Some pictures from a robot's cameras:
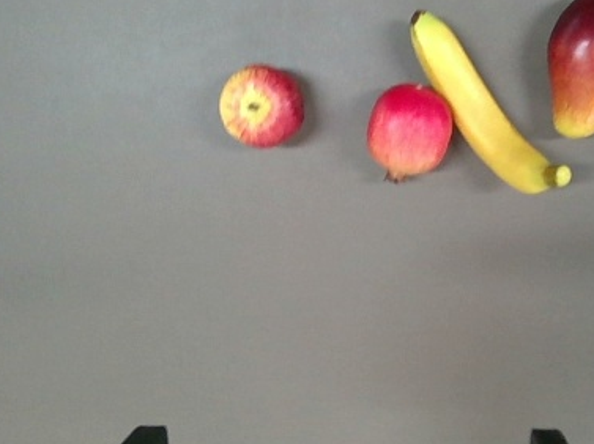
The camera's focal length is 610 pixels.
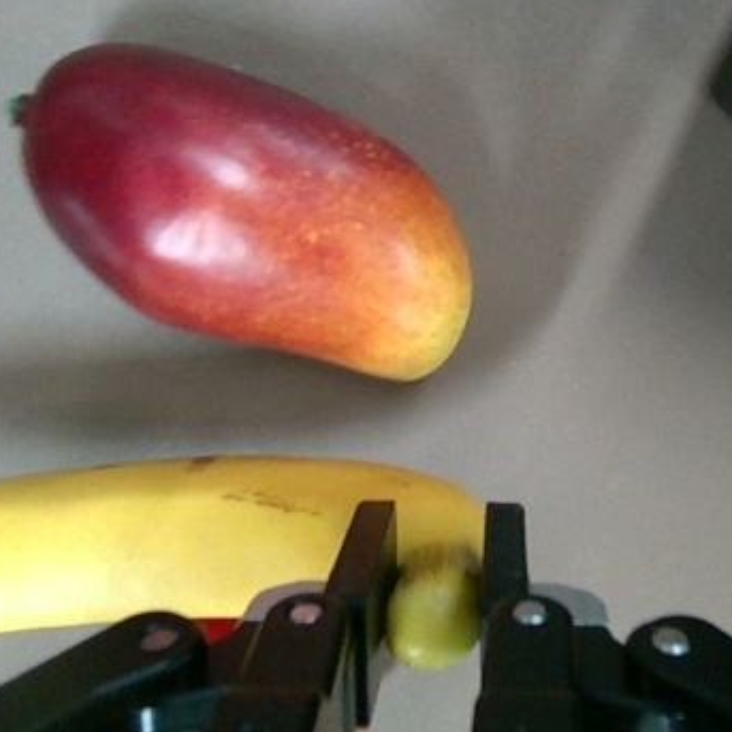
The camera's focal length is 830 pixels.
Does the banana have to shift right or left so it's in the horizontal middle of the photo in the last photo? right
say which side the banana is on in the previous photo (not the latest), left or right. right
